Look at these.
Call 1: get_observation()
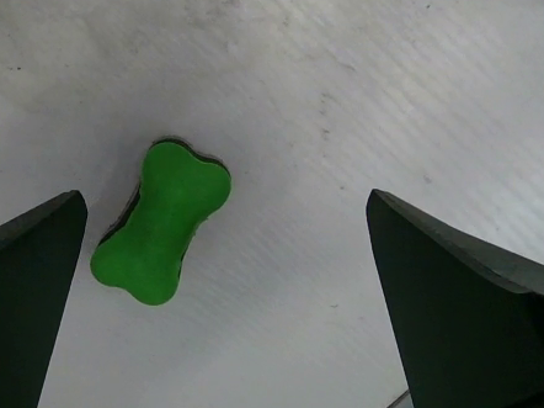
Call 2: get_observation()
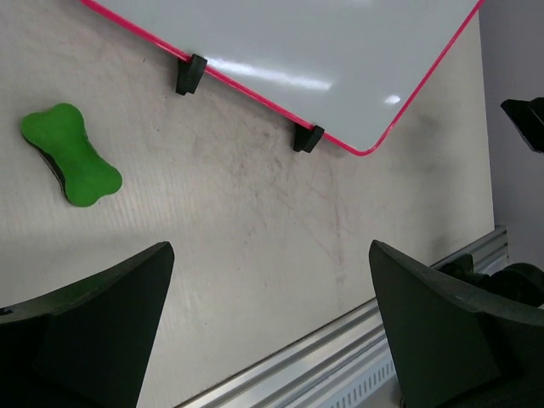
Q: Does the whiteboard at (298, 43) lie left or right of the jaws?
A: right
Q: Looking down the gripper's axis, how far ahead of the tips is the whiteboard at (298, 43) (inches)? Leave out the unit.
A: 8.9
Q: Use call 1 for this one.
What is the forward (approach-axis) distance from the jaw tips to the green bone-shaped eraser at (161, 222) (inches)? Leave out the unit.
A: 1.0
